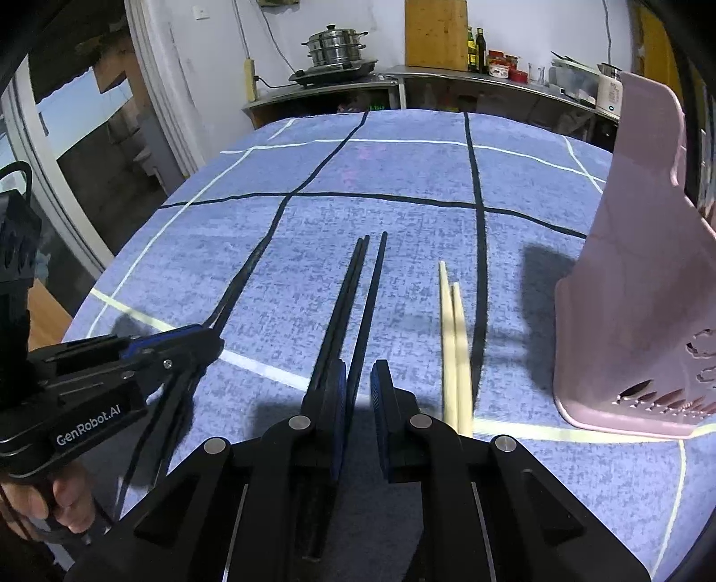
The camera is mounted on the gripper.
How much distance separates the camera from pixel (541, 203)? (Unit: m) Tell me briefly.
The z-distance from the camera to pixel (541, 203) is 0.19 m.
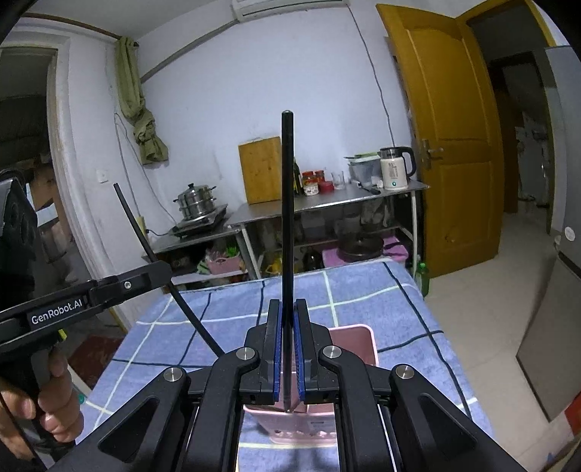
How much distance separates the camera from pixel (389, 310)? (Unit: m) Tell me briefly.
The z-distance from the camera to pixel (389, 310) is 0.43 m.
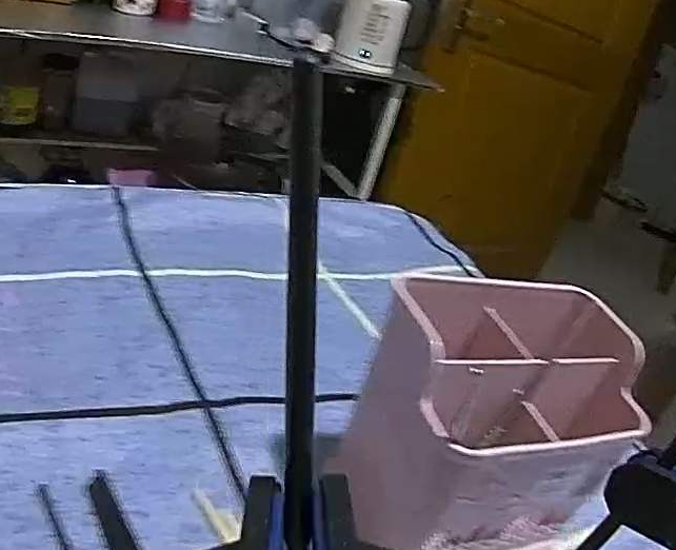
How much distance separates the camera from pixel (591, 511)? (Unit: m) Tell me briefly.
The z-distance from the camera to pixel (591, 511) is 0.41 m.
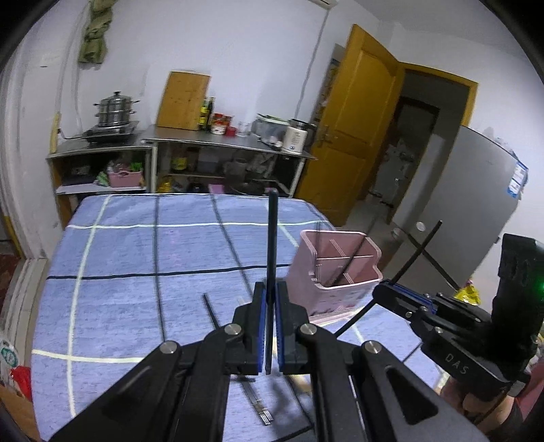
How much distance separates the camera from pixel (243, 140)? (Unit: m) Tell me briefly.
The z-distance from the camera to pixel (243, 140) is 1.35 m.
